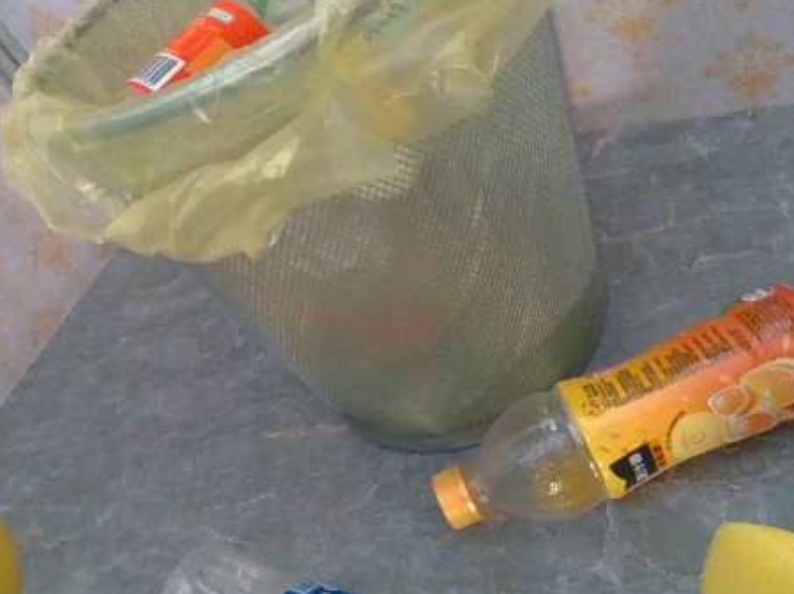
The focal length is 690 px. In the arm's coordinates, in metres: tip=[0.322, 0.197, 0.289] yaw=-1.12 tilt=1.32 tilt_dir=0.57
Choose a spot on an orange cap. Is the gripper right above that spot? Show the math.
Orange cap: at (451, 490)
Going straight down, the gripper lands: below the picture
Gap right in the picture ~ -0.057 m
Gap up in the picture ~ 0.152 m
Picture right, in the arm's axes = (cos(yaw), sin(yaw)) = (cos(-1.12), sin(-1.12)) = (0.436, -0.900)
Picture up, in the arm's axes = (-sin(yaw), cos(yaw)) = (0.900, 0.436)
Move = gap right * picture right + gap up * picture up = -0.057 * (0.436, -0.900) + 0.152 * (0.900, 0.436) = (0.112, 0.118) m
New position = tip + move = (0.322, 0.197) + (0.112, 0.118) = (0.434, 0.315) m
Length of the move = sqrt(0.112**2 + 0.118**2) = 0.163 m
Lined up (within 0.02 m)? 0.163 >= 0.02, so no
